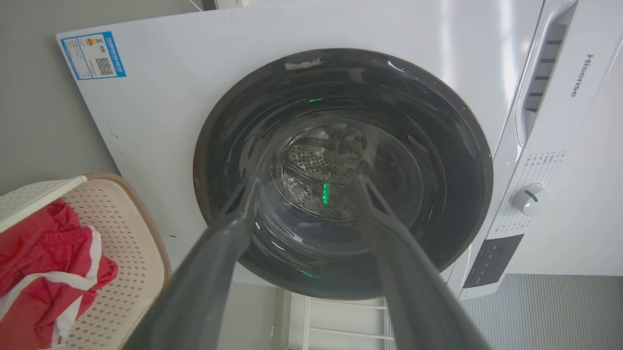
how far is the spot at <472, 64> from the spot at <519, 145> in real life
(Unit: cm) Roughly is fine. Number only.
17
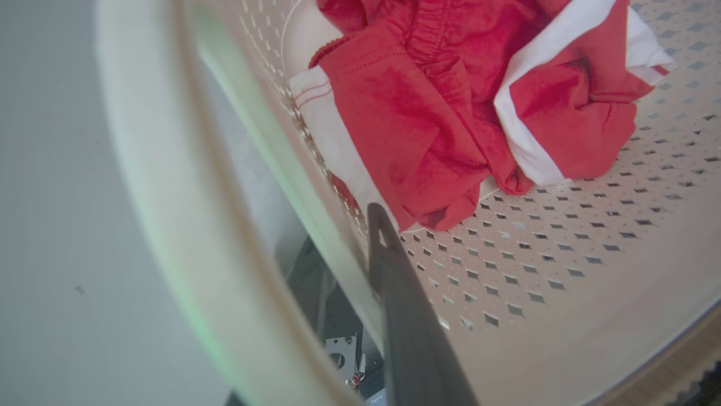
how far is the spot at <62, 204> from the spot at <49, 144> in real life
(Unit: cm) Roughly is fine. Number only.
8
